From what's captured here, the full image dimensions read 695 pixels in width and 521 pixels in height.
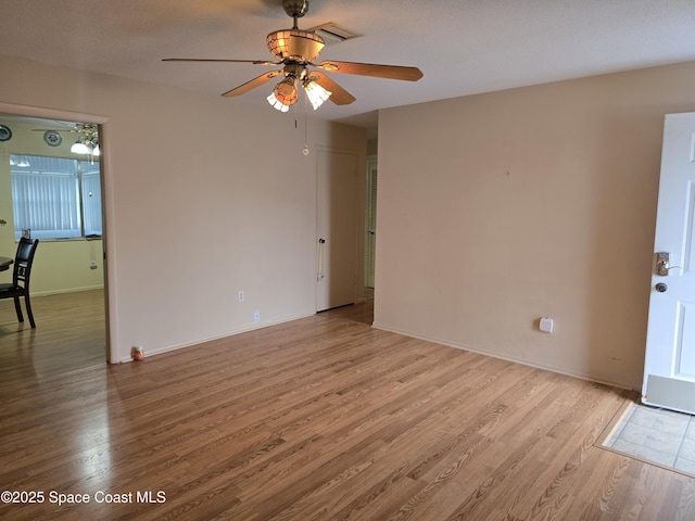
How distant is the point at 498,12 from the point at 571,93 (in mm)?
1603

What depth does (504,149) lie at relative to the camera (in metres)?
4.02

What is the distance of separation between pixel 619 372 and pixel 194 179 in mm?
4024

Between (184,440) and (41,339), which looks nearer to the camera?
(184,440)

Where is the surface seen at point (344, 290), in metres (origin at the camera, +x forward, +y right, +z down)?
(6.17, -0.04, 0.41)

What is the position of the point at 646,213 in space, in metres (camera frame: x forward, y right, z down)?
(3.32, 2.19, -0.35)

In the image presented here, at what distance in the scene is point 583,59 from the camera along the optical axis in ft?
10.1

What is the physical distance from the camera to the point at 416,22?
251cm

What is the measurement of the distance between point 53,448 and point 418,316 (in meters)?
3.30

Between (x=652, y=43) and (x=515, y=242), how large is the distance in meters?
1.74

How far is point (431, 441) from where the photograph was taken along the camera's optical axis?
8.80 feet

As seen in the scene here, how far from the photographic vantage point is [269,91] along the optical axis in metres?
4.14

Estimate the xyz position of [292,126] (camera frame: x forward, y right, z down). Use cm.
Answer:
(514, -62, -152)

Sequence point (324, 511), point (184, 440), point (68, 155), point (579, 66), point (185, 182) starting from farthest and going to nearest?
point (68, 155) > point (185, 182) > point (579, 66) > point (184, 440) > point (324, 511)

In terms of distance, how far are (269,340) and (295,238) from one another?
4.38ft

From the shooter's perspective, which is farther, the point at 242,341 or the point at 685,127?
the point at 242,341

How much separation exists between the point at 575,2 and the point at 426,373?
272 centimetres

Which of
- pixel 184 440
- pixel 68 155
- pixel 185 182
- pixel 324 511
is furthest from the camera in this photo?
pixel 68 155

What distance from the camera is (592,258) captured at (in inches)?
142

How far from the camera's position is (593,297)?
3627 millimetres

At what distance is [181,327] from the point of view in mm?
4371

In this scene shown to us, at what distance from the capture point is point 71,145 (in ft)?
23.3
